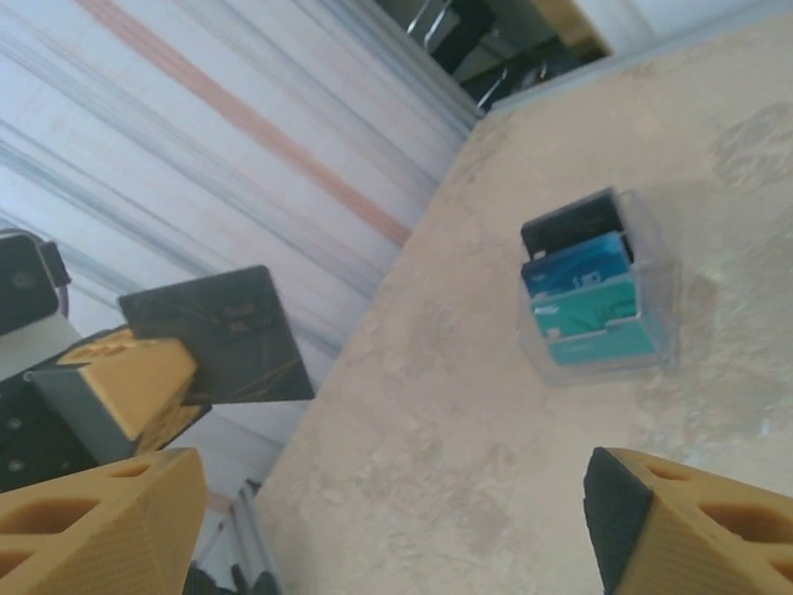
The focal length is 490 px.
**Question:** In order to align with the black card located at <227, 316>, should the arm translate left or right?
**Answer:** Left.

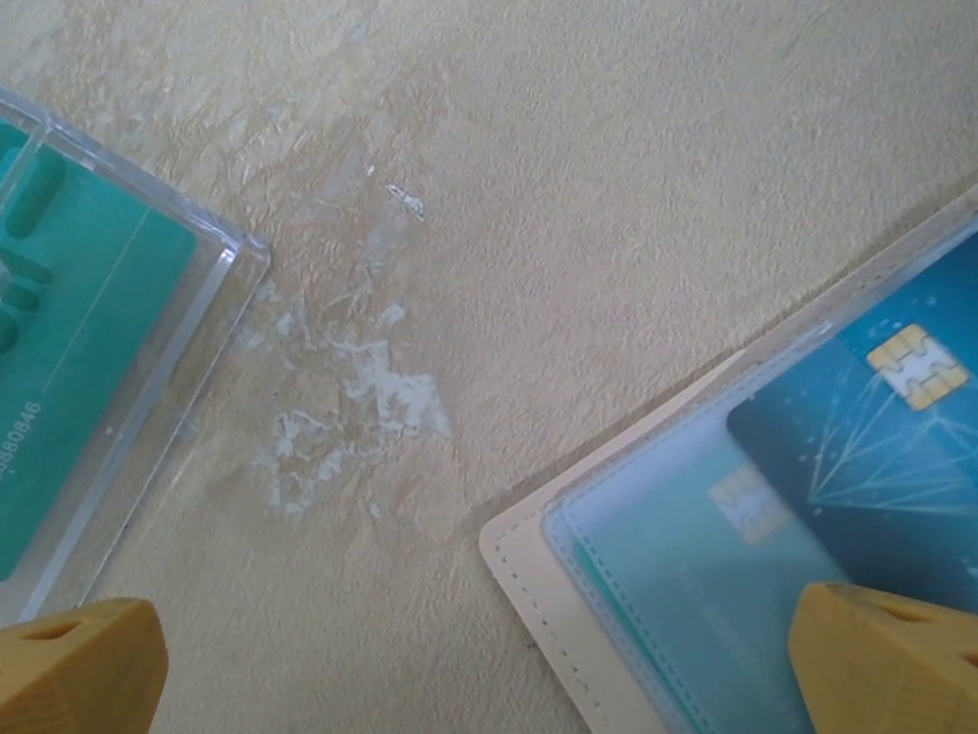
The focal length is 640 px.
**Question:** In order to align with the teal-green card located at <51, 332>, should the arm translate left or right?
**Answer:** Left.

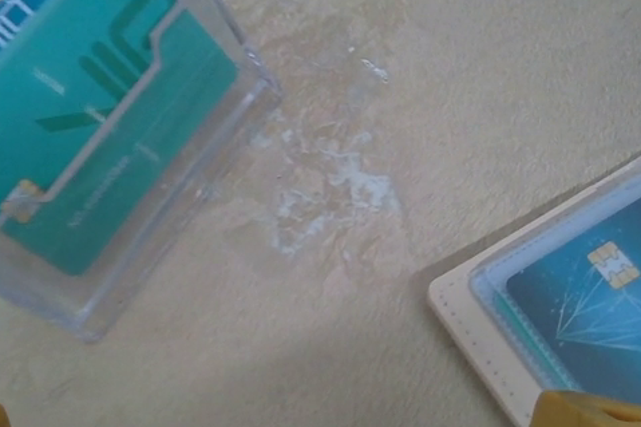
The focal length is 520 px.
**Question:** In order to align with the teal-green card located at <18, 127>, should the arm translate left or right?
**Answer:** Left.

